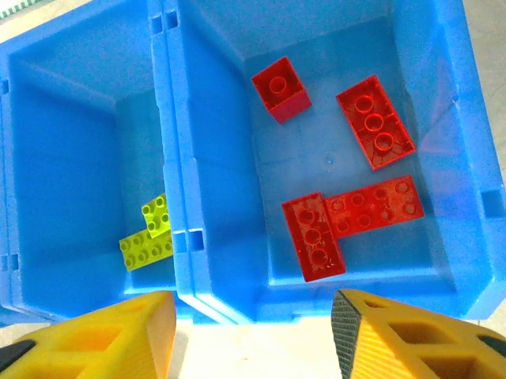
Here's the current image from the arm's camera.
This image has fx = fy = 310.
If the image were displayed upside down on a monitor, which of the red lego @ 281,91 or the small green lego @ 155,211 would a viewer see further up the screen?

the small green lego

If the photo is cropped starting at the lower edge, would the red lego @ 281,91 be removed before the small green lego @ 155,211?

no

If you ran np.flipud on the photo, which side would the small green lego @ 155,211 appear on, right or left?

left

